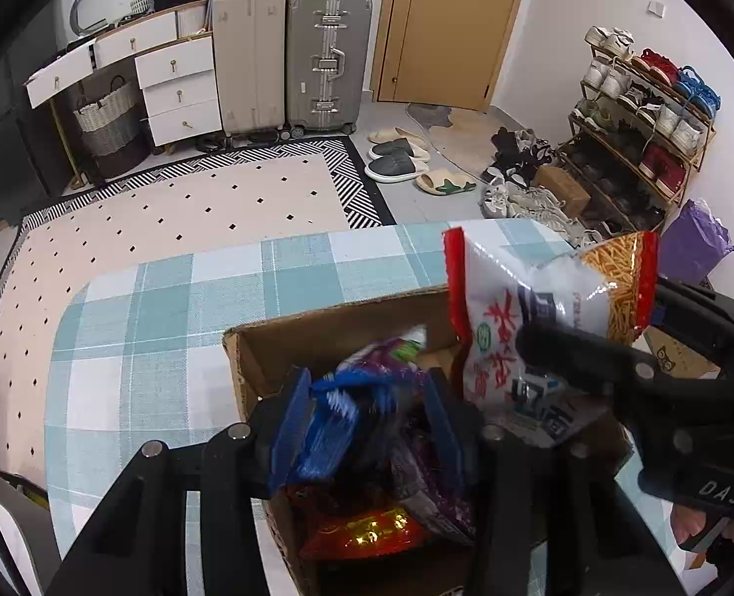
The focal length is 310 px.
(1) Which of the spot at (258, 246) and the spot at (402, 442) is at the front, depth-wise?
A: the spot at (258, 246)
B: the spot at (402, 442)
Solution: B
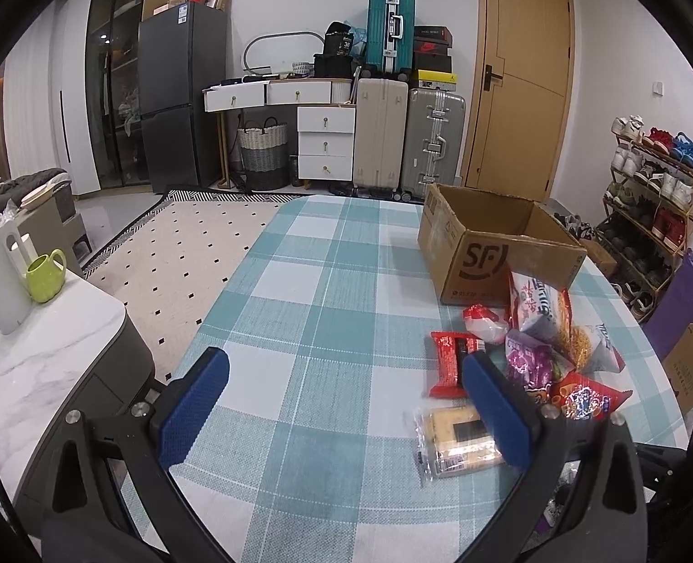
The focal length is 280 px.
(2) Which of the spot at (375, 161) and the spot at (118, 336) is at the front, depth-wise?
A: the spot at (118, 336)
B: the spot at (375, 161)
Solution: A
